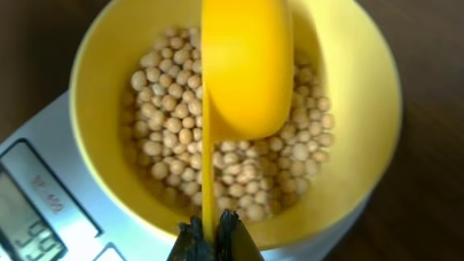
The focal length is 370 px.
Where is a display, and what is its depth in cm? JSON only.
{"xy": [34, 242], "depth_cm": 17.8}
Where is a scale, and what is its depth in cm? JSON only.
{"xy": [62, 260], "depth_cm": 17.4}
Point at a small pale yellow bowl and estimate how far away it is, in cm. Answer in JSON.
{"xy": [337, 36], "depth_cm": 15.1}
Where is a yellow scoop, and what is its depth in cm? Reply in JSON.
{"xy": [245, 14], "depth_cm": 12.0}
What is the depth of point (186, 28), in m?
0.176
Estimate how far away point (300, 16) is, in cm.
15.8
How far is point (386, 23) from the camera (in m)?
0.244
